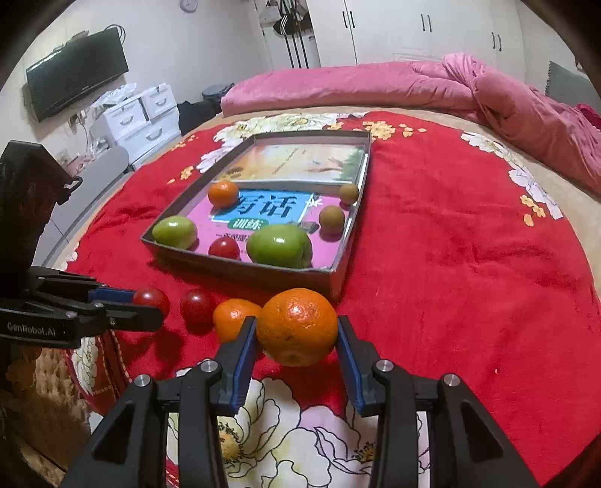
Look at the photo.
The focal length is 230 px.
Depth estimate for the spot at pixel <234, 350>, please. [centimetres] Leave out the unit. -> 8.9
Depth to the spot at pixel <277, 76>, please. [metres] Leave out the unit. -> 0.684
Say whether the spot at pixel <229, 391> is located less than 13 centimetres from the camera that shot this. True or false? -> True.
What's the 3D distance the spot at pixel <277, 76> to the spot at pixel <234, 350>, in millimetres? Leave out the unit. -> 975
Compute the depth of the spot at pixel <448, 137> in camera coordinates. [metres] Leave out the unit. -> 0.308
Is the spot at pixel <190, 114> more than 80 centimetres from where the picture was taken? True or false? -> True.
